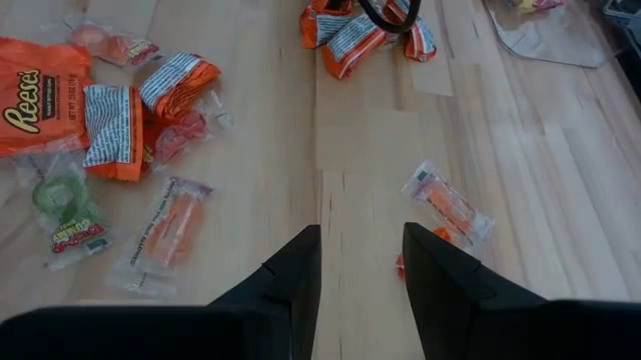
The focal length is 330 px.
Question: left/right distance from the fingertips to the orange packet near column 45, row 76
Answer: 19 centimeters left

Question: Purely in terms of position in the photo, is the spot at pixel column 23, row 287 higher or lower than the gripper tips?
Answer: lower

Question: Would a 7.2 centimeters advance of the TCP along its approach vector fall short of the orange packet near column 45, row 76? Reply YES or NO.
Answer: YES

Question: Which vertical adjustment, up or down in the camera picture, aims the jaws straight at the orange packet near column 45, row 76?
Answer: up

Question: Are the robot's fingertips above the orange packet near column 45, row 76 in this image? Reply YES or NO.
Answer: NO

